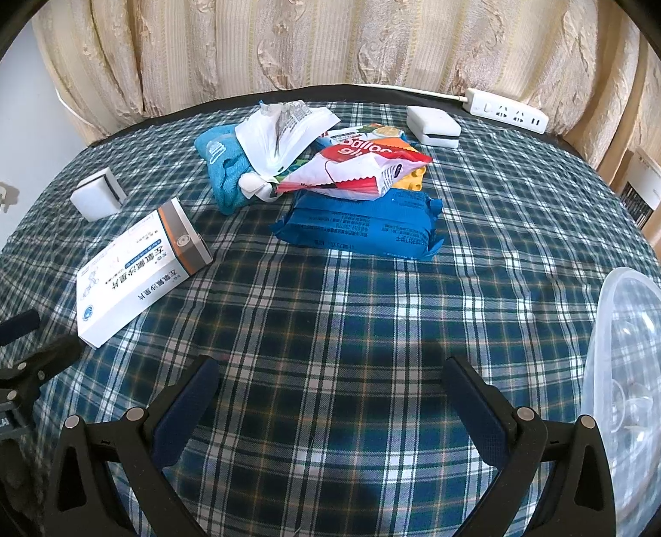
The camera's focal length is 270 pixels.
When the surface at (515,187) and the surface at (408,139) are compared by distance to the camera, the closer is the surface at (515,187).
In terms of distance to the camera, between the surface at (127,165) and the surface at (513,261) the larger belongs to the surface at (127,165).
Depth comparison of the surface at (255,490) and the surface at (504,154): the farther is the surface at (504,154).
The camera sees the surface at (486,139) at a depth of 27.6cm.
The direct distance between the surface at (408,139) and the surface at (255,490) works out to 31.6cm.
